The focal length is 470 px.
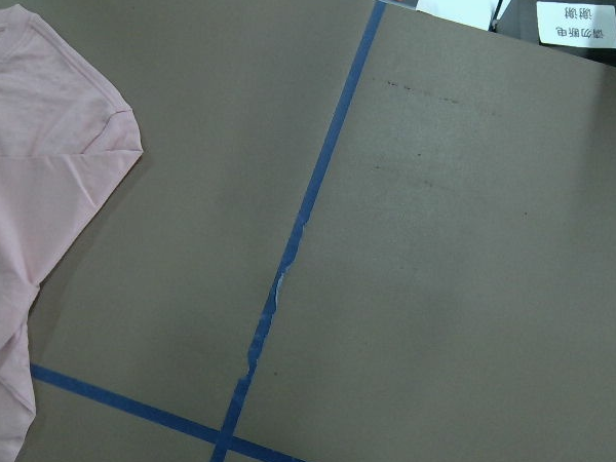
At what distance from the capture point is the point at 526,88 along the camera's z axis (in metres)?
0.422

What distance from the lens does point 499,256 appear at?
1.271ft

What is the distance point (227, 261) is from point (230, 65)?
17.8 cm

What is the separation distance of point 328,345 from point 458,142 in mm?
205

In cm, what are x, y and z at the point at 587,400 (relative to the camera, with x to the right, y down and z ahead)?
(21.4, 13.0, 36.2)

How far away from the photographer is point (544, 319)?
376 millimetres

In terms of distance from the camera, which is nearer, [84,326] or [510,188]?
[84,326]

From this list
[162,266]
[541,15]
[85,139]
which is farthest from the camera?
[541,15]

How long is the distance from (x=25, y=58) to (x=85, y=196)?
0.149 metres

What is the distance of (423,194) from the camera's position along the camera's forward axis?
0.399 metres

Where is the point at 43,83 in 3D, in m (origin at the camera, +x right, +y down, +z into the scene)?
(-0.236, -0.131, 0.424)

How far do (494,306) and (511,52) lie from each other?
230mm

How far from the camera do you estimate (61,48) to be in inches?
16.94

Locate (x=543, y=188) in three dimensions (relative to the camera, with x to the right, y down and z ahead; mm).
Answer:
(199, -36, 401)

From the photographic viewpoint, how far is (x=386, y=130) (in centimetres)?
41.2

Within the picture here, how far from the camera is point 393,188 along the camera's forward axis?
0.401 meters

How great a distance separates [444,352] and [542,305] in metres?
0.089

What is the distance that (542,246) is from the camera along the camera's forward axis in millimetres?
389

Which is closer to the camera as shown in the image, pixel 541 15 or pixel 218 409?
pixel 218 409

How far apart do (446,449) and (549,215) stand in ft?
0.677

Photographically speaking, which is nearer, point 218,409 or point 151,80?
point 218,409

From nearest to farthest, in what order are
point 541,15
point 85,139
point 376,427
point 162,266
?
point 376,427, point 162,266, point 85,139, point 541,15

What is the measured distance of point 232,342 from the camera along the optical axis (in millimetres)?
371
